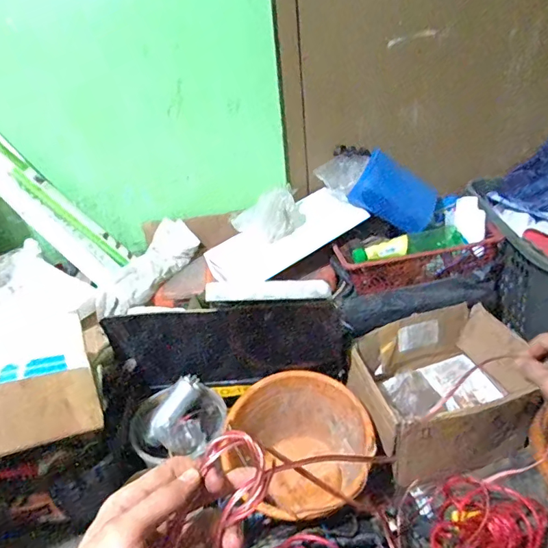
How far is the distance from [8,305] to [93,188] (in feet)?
1.011

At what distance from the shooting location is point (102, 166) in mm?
1013

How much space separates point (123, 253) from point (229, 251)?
25.8 cm

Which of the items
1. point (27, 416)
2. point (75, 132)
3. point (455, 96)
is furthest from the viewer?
point (455, 96)

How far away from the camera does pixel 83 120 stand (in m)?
0.952

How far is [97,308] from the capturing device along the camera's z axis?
3.102 feet

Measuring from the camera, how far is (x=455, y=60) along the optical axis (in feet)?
3.325

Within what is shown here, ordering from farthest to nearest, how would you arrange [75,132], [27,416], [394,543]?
[75,132], [394,543], [27,416]

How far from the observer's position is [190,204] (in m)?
1.068

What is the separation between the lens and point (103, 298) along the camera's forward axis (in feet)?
3.116

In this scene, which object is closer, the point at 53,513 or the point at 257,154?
the point at 53,513

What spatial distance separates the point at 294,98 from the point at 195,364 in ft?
1.991

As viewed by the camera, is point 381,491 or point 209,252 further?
point 209,252

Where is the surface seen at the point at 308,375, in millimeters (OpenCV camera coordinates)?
(65, 191, 872)

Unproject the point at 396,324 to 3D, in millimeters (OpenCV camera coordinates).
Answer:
(246, 102, 931)

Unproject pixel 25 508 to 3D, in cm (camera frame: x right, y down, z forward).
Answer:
(-41.1, 38.7, 75.9)

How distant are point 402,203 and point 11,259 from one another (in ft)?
2.824

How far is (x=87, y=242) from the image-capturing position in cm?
99.6

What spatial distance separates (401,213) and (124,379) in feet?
2.109

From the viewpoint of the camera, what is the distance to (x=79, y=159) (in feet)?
3.272

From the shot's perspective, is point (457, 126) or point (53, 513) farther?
point (457, 126)

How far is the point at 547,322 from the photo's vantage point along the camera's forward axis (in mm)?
915

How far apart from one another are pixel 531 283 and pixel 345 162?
1.450 feet
